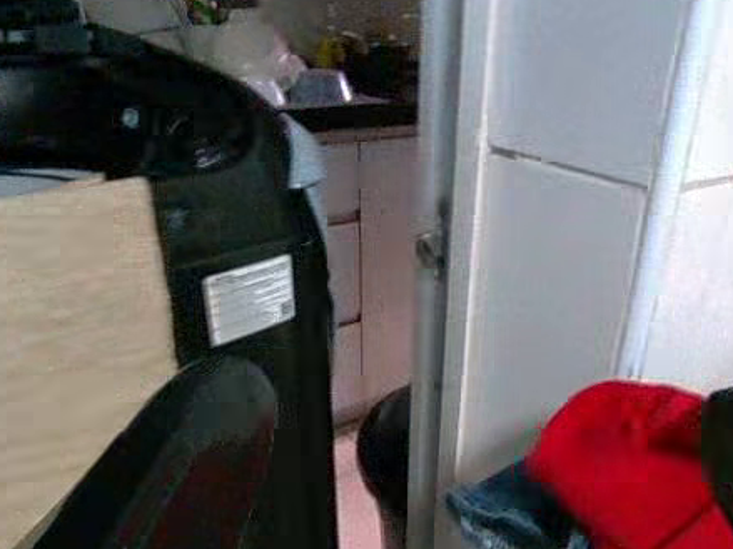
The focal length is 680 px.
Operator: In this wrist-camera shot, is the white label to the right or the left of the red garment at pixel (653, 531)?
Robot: left
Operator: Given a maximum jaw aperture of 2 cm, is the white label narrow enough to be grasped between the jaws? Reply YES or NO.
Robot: NO
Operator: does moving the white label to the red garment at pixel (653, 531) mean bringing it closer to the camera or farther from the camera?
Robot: closer
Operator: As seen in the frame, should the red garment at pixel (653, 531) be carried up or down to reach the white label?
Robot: up
